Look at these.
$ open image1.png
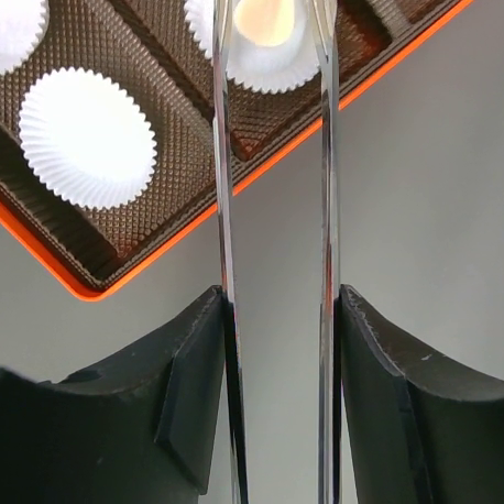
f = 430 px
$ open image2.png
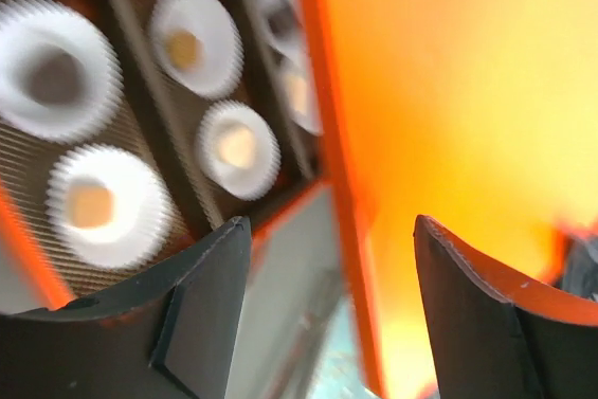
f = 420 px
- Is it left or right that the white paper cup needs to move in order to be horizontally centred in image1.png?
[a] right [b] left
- a
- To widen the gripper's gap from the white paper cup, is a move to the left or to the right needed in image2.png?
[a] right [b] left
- a
